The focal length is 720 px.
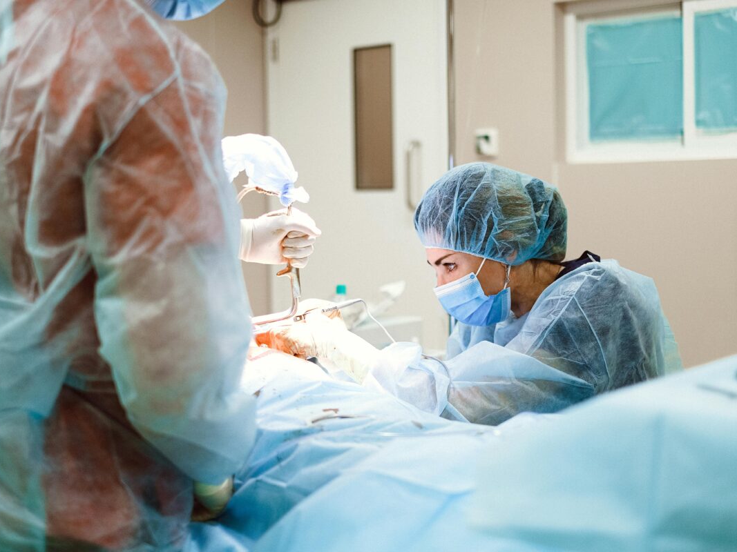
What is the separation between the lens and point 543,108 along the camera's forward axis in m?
3.17

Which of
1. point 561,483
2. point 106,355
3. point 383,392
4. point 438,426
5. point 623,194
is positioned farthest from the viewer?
point 623,194

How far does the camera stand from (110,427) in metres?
0.88

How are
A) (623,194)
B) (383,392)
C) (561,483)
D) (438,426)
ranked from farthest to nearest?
(623,194) → (383,392) → (438,426) → (561,483)

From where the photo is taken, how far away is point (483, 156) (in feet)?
11.0

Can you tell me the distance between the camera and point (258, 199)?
389cm

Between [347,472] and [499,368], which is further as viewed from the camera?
[499,368]

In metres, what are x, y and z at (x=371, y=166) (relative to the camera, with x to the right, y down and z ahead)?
(0.02, -0.56, 3.69)

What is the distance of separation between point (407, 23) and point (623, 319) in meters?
2.37

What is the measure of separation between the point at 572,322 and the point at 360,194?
7.47 ft

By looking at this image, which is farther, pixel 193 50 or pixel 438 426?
pixel 438 426

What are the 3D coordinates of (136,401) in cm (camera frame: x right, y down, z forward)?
(-26, 14, 80)

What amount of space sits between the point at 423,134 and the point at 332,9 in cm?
84

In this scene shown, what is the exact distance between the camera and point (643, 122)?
3115mm

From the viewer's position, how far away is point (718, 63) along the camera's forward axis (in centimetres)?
294

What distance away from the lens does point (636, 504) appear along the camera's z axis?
650 millimetres

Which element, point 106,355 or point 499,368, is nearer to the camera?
point 106,355

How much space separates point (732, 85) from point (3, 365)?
9.76 feet

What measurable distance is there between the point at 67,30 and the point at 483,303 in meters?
1.20

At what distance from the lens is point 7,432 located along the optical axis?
0.87 metres

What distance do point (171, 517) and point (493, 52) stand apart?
283 cm

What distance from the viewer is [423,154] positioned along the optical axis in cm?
352

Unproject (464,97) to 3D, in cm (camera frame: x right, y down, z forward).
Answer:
(45, -84, 337)
